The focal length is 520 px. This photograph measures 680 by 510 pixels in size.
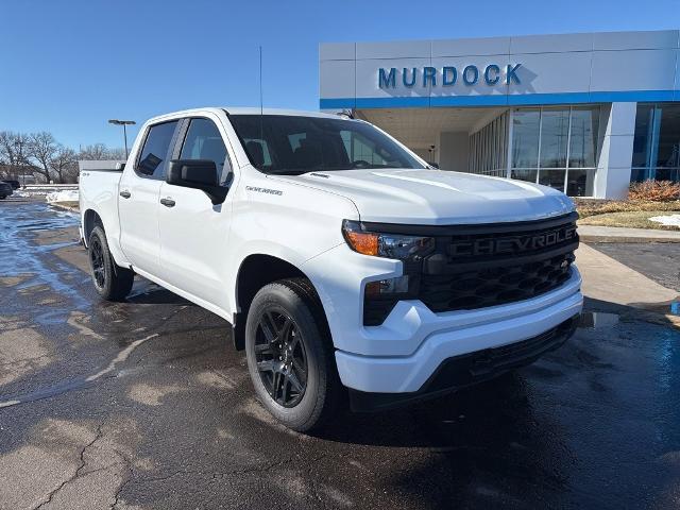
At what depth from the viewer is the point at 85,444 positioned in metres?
2.99

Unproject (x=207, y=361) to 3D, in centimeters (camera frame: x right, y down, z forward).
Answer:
(-109, 88, 427)

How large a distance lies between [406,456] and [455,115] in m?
23.4

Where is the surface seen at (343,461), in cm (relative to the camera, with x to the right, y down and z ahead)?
(2, 112, 281)

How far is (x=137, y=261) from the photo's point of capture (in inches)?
198

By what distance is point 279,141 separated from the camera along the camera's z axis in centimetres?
390

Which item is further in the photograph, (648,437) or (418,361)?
(648,437)

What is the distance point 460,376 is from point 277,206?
4.55 ft

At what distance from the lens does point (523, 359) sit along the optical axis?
284 cm

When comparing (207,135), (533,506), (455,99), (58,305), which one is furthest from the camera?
(455,99)

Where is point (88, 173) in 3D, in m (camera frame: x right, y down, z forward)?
(-3.01, -0.97, 6.23)

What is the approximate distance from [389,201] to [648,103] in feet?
71.6

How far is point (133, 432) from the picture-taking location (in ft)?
10.2

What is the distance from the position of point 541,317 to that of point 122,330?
3915mm

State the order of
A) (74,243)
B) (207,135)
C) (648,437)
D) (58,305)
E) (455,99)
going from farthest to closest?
(455,99), (74,243), (58,305), (207,135), (648,437)

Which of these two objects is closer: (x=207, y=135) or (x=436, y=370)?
(x=436, y=370)

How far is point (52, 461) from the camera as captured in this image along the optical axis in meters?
2.82

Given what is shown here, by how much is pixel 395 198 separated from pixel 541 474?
1.61 metres

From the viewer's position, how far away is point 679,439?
3031 mm

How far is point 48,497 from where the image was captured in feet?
8.19

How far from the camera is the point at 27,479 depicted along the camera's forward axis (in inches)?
104

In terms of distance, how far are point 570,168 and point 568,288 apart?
20225mm

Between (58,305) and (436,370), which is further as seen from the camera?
(58,305)
